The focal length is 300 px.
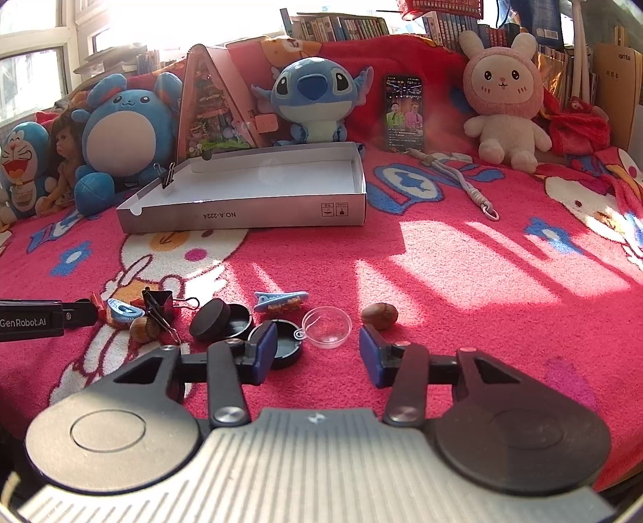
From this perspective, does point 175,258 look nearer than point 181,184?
Yes

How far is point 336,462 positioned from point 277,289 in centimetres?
19.2

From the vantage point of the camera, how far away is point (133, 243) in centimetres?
30.7

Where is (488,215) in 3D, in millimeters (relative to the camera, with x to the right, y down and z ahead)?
(196, -47, 302)

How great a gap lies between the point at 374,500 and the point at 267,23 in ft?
2.93

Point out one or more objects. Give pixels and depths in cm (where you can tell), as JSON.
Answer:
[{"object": "black binder clip", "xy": [168, 177], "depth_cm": 41.8}, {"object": "clear plastic dome", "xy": [326, 326]}, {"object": "small black cap", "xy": [281, 346]}, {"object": "phone", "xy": [405, 115], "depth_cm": 51.7}, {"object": "brown nut", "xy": [379, 315], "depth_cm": 18.3}]

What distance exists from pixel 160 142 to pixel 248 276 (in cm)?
39.5

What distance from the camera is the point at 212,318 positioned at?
183mm

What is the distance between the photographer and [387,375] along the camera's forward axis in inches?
3.57

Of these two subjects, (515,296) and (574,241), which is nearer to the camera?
(515,296)

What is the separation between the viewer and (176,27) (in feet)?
2.02

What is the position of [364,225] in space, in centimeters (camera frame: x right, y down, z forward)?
(4.7, -3.2, 30.3)

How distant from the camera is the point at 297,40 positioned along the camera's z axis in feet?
1.61

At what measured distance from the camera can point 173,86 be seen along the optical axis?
44.5cm

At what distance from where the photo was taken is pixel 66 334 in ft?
0.61

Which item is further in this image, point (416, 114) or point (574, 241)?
point (416, 114)

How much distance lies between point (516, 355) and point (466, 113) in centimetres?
53.4

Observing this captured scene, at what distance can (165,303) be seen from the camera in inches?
7.19
